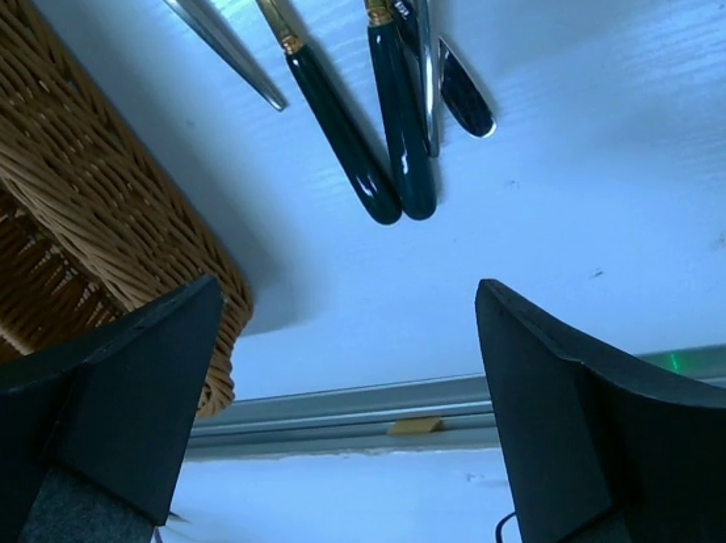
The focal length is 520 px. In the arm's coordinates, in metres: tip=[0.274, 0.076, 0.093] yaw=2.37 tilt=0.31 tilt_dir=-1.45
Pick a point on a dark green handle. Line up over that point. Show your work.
Dark green handle: pixel (373, 188)
Where the gripper would land: (397, 158)
Error right in the picture: about -0.009 m
Error up in the picture: about -0.015 m
Picture right, in the arm's axes = (cos(yaw), sin(yaw)) = (cos(2.37), sin(2.37)) = (-0.717, 0.697)
Picture up, in the arm's axes = (-sin(yaw), cos(yaw)) = (-0.697, -0.717)
Move = error right * picture right + error up * picture up = -0.009 * (-0.717, 0.697) + (-0.015) * (-0.697, -0.717) = (0.017, 0.004) m
Goal = tip + move = (0.274, 0.076) + (0.017, 0.004) = (0.291, 0.080) m
Distance to move = sqrt(0.017^2 + 0.004^2) = 0.017 m
Lined up to begin with (within 0.02 m)? 0.017 < 0.02, so yes
